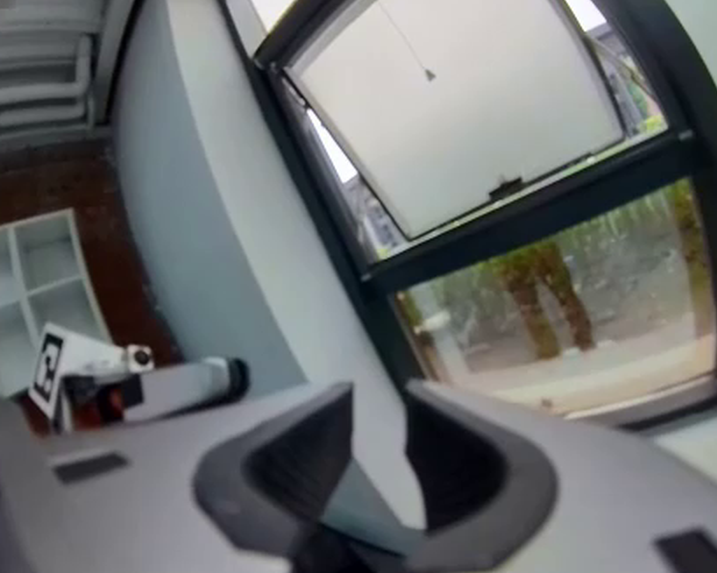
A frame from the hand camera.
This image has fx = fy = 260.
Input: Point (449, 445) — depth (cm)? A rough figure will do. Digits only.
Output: 8
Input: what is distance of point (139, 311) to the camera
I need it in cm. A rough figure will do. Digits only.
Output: 124
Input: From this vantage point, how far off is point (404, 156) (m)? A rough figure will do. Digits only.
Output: 0.82
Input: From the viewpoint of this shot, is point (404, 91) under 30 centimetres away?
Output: No.
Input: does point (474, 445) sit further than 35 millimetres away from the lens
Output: Yes.
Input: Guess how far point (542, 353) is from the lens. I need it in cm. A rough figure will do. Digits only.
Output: 82
